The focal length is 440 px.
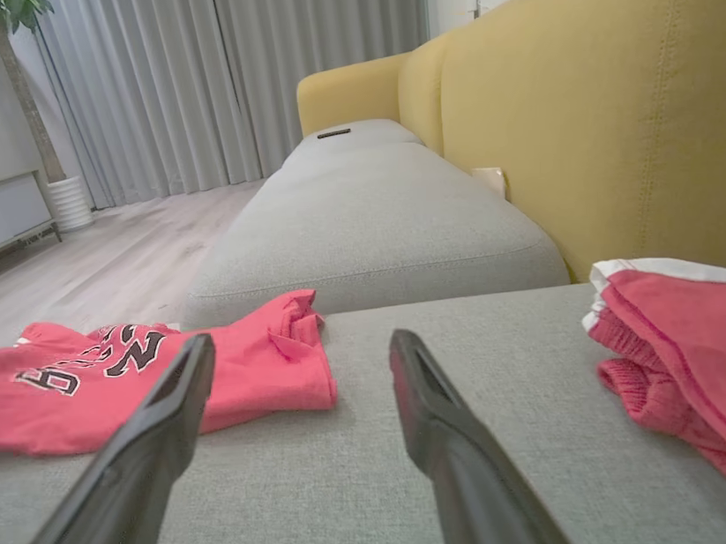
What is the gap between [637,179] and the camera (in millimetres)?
531

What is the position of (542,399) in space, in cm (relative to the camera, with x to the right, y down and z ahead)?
(10.0, 7.3, 25.7)

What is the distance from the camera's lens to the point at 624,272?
262 millimetres

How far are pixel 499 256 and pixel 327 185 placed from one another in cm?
49.1

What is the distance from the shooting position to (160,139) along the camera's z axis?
3.593 m

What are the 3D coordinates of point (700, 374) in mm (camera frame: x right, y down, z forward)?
(142, 44, 200)

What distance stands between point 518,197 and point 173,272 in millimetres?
1417

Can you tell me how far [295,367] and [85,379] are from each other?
0.185 metres

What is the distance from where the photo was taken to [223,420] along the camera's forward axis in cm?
25.3

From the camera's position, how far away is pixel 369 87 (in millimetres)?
2690

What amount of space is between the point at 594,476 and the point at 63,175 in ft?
12.468

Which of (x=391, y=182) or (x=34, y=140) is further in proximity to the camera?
(x=34, y=140)

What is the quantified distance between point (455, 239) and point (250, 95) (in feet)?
11.013

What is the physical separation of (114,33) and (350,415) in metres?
4.101

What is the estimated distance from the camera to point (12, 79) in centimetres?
269.2

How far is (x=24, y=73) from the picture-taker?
2830 mm

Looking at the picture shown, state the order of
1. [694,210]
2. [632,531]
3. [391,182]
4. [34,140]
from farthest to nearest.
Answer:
[34,140] → [391,182] → [694,210] → [632,531]

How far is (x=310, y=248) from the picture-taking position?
65.9cm

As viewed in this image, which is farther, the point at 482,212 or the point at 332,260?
the point at 482,212

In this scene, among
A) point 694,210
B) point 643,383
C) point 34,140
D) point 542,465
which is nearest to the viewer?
point 542,465

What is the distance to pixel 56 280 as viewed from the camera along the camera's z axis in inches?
75.72

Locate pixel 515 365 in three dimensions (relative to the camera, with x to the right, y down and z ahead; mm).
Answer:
(97, 61, 291)
